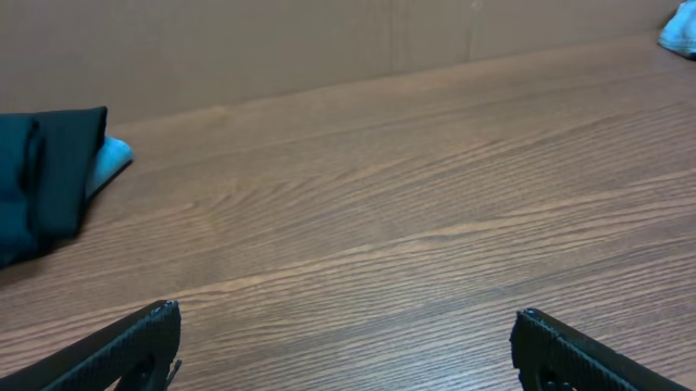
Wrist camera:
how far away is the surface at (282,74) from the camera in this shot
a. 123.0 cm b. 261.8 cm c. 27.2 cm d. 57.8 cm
d
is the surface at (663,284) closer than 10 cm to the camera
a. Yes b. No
b
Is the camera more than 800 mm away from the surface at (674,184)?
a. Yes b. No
b
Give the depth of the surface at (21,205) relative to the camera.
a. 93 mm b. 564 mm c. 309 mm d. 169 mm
c
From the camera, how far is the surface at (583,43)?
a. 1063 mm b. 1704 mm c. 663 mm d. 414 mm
c
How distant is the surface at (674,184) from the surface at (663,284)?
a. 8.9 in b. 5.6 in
b
